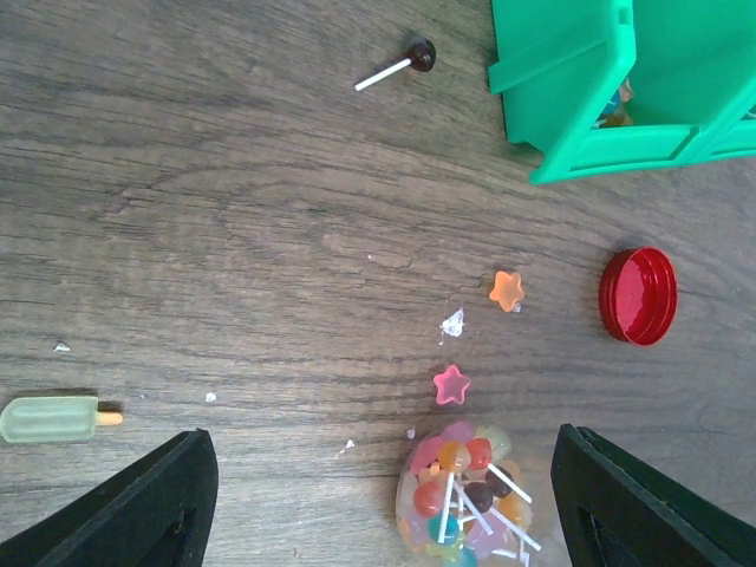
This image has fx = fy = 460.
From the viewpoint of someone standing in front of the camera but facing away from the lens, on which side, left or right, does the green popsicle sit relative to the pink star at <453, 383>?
left

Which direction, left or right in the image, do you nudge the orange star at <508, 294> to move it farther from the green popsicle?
right

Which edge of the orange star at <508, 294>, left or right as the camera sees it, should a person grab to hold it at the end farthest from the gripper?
right

